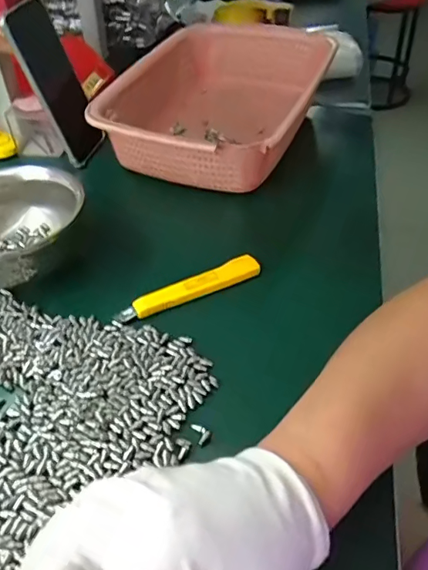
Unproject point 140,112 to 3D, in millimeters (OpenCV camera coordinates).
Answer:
(-108, -254, 702)

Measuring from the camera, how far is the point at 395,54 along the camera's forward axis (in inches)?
97.72

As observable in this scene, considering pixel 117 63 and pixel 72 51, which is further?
pixel 117 63

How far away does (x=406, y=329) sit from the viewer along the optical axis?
30.5 cm

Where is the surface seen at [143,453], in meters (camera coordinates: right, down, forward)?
(-0.045, 0.108, 0.304)

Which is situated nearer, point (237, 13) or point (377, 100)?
point (237, 13)

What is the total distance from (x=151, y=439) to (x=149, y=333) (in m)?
0.09

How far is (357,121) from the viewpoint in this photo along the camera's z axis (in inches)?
24.96

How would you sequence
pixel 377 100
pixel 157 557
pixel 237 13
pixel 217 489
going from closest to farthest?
pixel 157 557, pixel 217 489, pixel 237 13, pixel 377 100

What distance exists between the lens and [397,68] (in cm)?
253.5

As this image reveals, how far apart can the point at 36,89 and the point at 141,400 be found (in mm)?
356

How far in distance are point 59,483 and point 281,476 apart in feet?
0.48

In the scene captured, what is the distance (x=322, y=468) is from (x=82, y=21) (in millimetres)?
807

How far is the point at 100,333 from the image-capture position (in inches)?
14.78

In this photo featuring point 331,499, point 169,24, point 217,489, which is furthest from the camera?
point 169,24

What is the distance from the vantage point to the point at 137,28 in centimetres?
79.5

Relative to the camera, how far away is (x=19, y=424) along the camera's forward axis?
31.9 cm

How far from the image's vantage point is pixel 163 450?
11.97 inches

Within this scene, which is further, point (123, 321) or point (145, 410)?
point (123, 321)

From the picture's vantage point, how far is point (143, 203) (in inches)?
26.20

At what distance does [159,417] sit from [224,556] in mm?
144

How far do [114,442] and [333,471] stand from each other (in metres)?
0.14

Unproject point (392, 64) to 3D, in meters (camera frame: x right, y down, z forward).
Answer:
(0.908, -1.130, 2.527)
